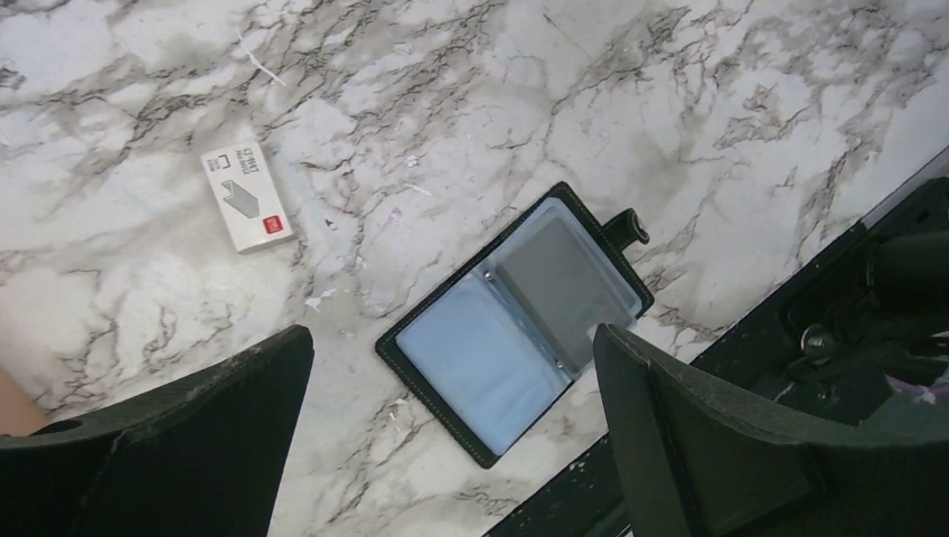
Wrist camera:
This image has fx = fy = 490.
| breadth of the small white box at 235,165 | 3 centimetres |
| the small white box at 235,165 length estimate | 5 centimetres |
| the small white box at 235,165 depth estimate | 25 centimetres |
| distance from the card holder at 486,349 to the small white box at 235,165 | 17 centimetres |
